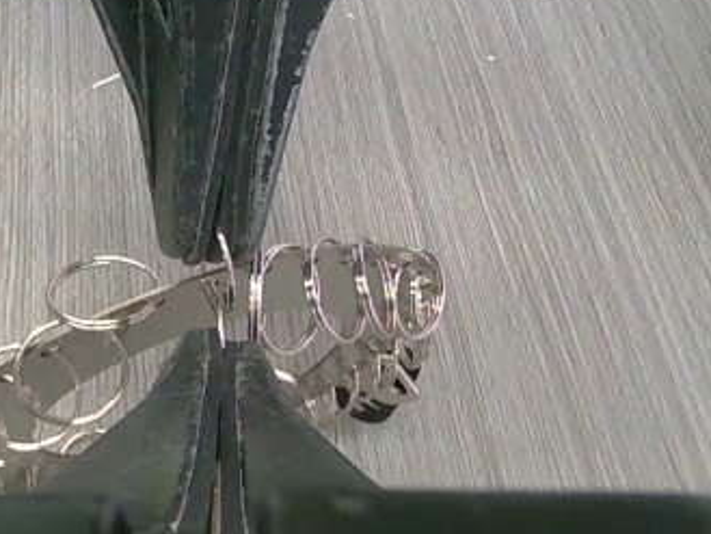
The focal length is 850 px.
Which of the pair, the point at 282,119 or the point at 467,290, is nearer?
the point at 282,119

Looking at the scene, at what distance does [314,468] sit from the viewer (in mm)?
89

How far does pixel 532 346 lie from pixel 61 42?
235 mm

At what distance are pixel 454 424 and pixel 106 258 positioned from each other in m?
0.142

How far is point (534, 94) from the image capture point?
42.5cm

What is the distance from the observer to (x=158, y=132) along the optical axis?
14.7 centimetres

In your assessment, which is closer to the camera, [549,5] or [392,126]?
[392,126]

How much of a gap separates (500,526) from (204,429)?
0.069 meters

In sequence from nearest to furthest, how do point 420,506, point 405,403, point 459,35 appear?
point 420,506, point 405,403, point 459,35

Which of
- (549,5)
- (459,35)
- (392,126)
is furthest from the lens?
(549,5)

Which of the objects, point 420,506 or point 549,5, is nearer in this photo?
point 420,506

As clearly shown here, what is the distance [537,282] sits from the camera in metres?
0.367

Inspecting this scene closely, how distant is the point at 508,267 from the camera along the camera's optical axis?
366 millimetres

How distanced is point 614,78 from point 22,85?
0.952ft

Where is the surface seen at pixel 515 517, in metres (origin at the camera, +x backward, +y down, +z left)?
(-0.035, 0.010, -0.006)

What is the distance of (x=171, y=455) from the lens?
0.295 feet

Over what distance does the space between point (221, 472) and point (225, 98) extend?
0.067 metres

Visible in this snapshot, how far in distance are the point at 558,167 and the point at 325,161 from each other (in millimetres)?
113

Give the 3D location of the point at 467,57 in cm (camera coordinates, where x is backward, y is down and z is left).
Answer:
(-42.4, -10.2, -5.4)

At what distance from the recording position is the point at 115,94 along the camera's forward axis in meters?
0.348

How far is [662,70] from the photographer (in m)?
0.462

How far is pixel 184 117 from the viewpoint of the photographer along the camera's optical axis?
0.132 meters

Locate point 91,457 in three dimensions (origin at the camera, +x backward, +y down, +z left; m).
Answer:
(-0.088, 0.021, 0.028)
